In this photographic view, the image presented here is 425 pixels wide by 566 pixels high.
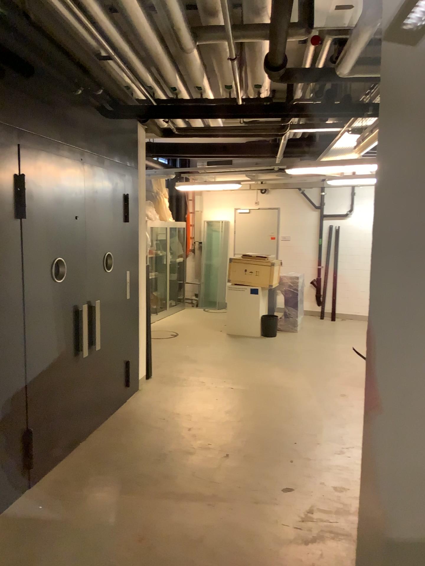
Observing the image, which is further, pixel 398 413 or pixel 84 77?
pixel 84 77

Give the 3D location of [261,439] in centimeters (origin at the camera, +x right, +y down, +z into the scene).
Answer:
(44, 144, 415)

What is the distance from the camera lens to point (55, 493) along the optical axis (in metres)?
3.29

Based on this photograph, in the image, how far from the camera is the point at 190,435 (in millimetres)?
4219

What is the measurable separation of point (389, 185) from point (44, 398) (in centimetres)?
333

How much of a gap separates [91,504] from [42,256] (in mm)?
1730

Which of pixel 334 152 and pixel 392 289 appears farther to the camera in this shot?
pixel 334 152

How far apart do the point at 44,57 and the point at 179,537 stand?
2.38 meters

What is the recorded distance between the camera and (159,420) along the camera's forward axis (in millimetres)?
4539

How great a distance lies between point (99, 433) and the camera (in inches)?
167

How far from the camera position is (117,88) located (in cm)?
233

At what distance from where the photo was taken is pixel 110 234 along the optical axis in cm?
468

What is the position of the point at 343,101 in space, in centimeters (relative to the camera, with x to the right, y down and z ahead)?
(62, -83, 223)

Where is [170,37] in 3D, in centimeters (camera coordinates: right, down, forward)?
(-25, -144, 283)

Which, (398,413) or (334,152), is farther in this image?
(334,152)

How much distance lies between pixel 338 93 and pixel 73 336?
2.91m

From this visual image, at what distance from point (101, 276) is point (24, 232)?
81.0 inches

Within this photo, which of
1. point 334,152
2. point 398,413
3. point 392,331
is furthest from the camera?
point 334,152

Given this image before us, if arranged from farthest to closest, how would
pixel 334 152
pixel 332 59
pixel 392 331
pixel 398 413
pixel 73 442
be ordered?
pixel 73 442
pixel 332 59
pixel 334 152
pixel 392 331
pixel 398 413

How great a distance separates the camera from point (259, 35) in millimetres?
2691

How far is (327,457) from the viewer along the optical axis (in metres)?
3.88

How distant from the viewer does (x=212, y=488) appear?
3395 millimetres

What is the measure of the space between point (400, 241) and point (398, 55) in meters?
0.31
